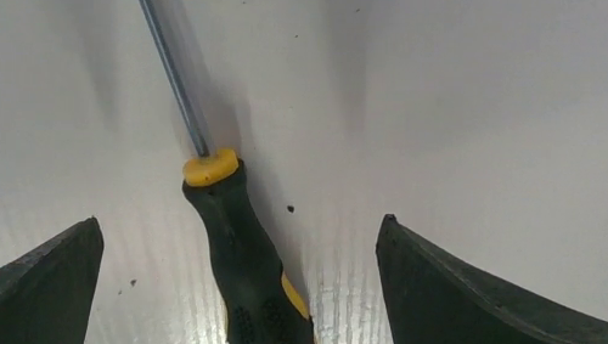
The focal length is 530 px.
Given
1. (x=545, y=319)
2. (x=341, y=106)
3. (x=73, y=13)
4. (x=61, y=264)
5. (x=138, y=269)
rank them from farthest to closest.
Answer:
(x=138, y=269)
(x=341, y=106)
(x=73, y=13)
(x=61, y=264)
(x=545, y=319)

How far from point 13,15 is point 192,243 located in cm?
9.0

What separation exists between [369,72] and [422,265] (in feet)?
0.214

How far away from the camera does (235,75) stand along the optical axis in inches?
6.02

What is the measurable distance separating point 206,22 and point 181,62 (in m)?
0.014

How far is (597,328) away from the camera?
0.080 metres

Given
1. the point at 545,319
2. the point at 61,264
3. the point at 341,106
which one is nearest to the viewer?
the point at 545,319

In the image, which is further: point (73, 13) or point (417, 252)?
point (73, 13)

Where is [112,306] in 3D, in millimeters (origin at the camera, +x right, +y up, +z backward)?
(-71, -50, -188)

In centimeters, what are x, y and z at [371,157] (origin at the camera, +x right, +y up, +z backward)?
(2.1, 0.5, -16.9)

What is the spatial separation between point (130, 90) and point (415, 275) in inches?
3.75

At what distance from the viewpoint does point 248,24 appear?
14.6 cm

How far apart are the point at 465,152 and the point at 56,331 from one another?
0.420 ft

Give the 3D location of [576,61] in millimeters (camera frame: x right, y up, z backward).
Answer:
(78, 32, -161)

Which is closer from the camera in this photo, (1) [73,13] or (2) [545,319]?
(2) [545,319]

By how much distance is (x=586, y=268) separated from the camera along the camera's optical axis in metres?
0.197

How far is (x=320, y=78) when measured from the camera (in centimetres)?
15.6

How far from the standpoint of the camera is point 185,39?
0.480ft

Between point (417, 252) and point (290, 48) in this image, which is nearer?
point (417, 252)

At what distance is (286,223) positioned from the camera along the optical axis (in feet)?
0.582

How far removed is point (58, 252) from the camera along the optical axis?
10.8 centimetres

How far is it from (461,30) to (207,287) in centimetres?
11.9

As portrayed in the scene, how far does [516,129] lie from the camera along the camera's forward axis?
16.9 cm
